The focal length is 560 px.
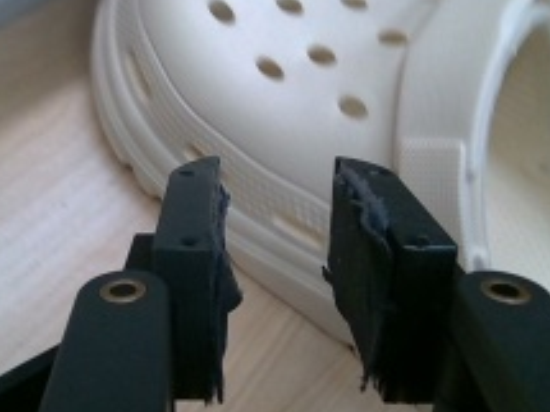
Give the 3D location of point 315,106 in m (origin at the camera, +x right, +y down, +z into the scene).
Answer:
(0.012, -0.029, 0.164)

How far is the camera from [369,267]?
0.087 m

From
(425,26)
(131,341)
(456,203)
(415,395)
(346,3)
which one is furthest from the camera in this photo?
(346,3)

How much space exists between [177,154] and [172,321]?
0.374 ft

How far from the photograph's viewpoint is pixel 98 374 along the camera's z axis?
0.058 metres

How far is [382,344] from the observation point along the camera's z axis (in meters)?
0.084

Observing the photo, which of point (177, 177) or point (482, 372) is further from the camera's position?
point (177, 177)

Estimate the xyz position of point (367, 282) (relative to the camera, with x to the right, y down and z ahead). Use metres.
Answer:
(0.014, 0.012, 0.088)

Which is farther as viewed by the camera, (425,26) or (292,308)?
(292,308)

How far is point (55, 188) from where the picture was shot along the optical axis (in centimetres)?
19.4

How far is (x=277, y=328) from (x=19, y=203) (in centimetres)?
10.3

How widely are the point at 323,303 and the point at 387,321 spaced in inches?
4.50

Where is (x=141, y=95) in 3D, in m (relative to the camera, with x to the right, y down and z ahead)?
(-0.045, -0.037, 0.182)

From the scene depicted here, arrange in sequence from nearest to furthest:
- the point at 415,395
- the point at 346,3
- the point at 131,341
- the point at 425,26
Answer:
the point at 131,341
the point at 415,395
the point at 425,26
the point at 346,3

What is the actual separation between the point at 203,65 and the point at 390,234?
0.103 m

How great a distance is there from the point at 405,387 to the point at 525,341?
0.083 feet

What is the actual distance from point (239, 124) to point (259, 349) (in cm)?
8.3

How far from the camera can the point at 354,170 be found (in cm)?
10.4

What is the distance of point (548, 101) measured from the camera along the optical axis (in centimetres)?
19.3

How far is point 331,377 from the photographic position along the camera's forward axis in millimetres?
207

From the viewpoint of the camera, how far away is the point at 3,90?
20.0 centimetres

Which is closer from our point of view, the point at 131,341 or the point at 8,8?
the point at 131,341

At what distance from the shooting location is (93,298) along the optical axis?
7.1cm
